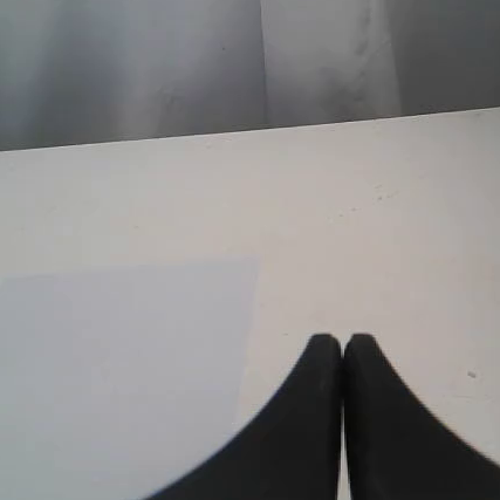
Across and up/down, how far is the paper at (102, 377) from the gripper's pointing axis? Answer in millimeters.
left by 146mm, then down by 132mm
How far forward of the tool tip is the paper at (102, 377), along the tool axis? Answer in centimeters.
21.7cm
